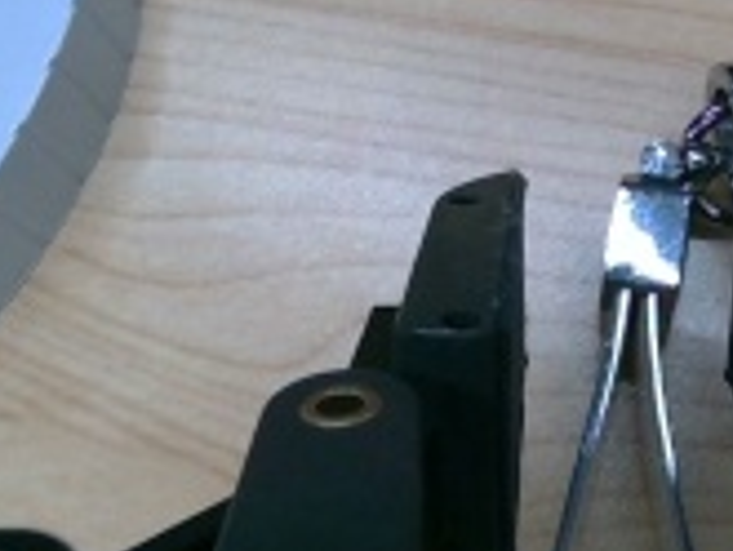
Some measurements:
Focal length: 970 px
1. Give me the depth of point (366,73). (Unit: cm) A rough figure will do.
~14cm
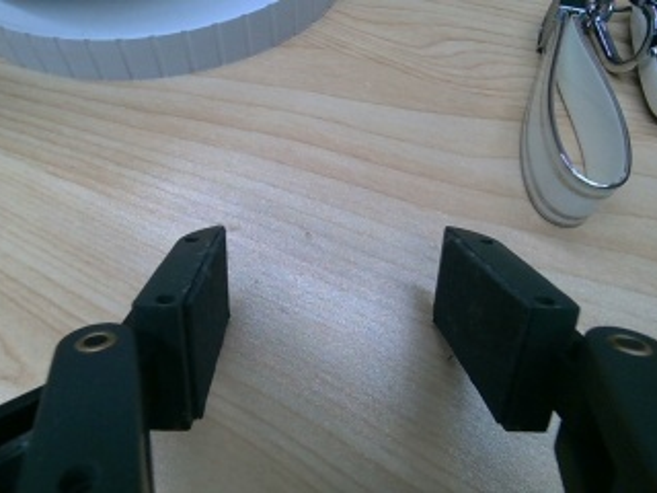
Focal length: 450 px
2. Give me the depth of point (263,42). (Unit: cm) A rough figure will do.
~15cm
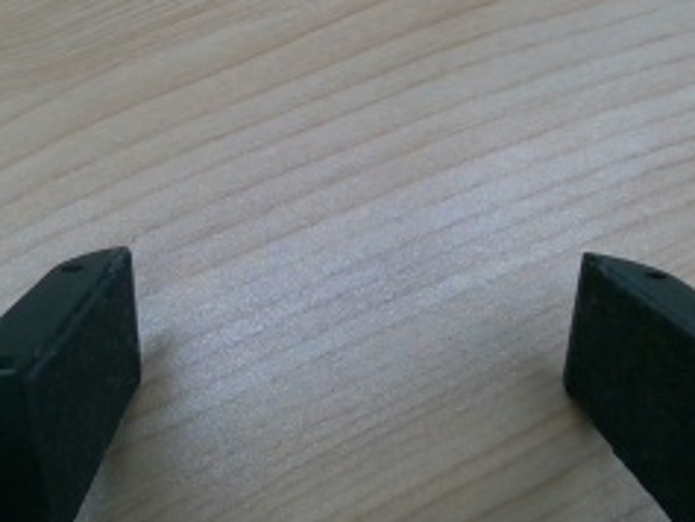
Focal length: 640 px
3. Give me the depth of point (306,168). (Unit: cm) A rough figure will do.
~13cm
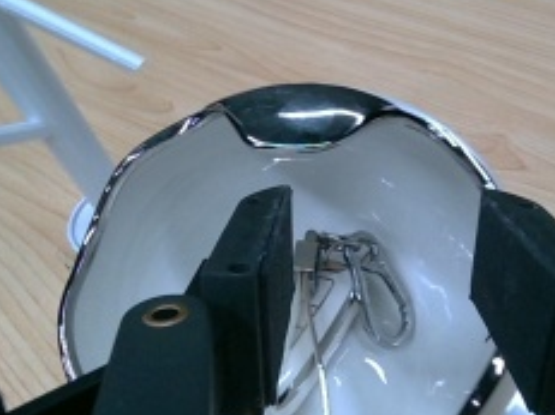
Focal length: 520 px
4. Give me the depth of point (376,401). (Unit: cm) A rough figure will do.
~18cm
